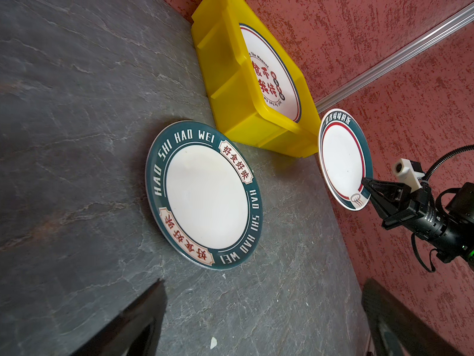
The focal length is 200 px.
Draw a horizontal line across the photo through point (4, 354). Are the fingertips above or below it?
above

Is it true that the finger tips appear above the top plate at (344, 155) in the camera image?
no

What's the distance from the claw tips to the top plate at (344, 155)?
34.9 cm

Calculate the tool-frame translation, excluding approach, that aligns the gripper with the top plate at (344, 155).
right: 15.8 cm, down: 5.4 cm

